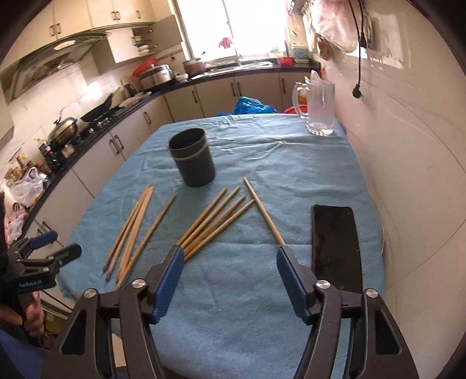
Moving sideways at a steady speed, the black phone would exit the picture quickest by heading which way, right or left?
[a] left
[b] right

b

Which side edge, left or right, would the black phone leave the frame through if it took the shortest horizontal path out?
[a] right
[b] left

a

